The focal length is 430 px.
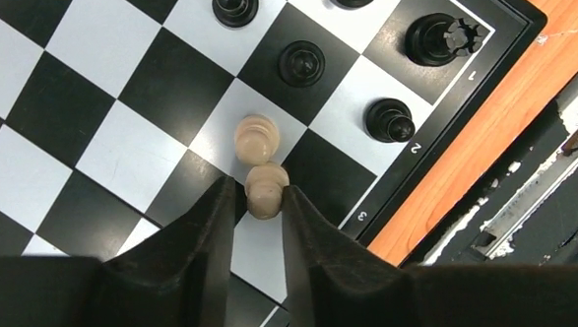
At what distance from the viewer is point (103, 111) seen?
151 mm

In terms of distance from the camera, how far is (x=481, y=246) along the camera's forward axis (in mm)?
185

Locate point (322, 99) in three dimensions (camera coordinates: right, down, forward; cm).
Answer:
(1.2, -2.3, 15.2)

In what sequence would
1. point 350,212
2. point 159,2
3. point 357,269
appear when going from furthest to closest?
point 350,212 → point 159,2 → point 357,269

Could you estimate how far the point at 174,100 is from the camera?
15.1cm

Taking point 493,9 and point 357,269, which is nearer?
point 357,269

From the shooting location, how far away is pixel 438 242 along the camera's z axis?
18.5 cm

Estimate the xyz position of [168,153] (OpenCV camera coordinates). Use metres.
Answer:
(-0.045, -0.004, 0.155)

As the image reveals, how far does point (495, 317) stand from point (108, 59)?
0.483 ft

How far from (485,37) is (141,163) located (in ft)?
0.428

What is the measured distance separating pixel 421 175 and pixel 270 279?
0.070 metres

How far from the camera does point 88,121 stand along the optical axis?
0.498 ft

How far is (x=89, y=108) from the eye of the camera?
151 millimetres

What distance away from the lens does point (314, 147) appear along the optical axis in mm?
156

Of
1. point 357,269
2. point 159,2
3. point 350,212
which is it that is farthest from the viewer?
point 350,212

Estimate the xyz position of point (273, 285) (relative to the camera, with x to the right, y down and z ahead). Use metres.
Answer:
(-0.007, 0.047, 0.169)

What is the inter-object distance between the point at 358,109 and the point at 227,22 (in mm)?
55

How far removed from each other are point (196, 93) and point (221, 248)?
7.3 centimetres

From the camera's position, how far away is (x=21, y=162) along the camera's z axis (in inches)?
6.10

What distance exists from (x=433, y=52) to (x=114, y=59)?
11.0cm

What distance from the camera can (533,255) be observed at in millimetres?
186

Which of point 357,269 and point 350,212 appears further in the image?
point 350,212
